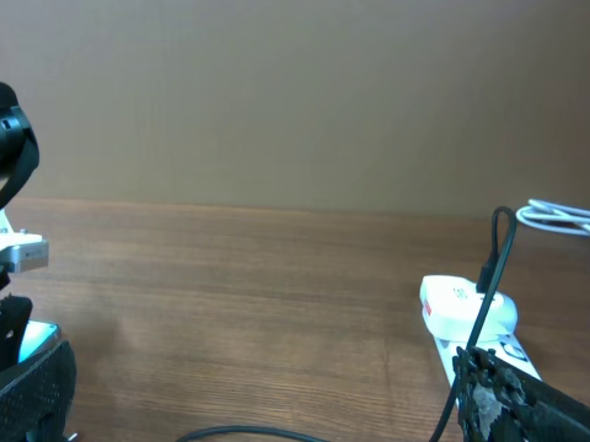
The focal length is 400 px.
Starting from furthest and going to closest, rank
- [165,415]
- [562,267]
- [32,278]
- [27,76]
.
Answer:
[27,76] > [562,267] > [32,278] > [165,415]

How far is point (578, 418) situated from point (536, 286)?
0.47m

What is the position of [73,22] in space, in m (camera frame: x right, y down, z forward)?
(-0.314, -0.281, 0.539)

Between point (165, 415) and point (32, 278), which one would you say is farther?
point (32, 278)

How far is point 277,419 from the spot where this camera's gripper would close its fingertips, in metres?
0.23

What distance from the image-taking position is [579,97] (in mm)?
563

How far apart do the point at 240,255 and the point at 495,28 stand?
441mm

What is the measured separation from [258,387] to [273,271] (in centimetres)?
17.2

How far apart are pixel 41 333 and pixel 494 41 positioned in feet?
2.05

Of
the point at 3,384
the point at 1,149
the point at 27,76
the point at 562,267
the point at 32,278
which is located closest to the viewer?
the point at 3,384

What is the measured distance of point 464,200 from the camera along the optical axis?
634 millimetres

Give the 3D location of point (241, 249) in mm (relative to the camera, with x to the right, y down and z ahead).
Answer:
(-71, 38, 521)

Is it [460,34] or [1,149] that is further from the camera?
[460,34]

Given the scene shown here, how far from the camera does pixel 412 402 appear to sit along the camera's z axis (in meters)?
0.32

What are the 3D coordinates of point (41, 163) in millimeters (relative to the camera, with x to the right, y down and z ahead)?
(-422, -95, 630)

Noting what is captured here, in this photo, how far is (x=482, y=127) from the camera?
0.58 m

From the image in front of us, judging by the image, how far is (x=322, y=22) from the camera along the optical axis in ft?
1.74

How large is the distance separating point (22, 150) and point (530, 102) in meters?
0.61

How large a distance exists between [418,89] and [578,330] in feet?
1.14

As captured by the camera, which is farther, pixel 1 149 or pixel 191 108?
pixel 191 108

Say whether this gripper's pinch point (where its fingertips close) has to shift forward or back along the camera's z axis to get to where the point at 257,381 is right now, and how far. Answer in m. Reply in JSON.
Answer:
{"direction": "forward", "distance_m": 0.230}

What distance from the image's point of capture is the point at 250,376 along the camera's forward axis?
32.9 centimetres

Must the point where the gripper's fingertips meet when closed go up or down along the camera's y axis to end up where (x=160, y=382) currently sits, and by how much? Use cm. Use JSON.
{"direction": "down", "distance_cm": 9.7}

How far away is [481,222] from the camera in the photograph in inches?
24.71

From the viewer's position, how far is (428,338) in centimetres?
38.3

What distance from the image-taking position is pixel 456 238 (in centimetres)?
57.3

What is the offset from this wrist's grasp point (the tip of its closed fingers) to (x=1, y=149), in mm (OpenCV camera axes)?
(-176, -79, 140)
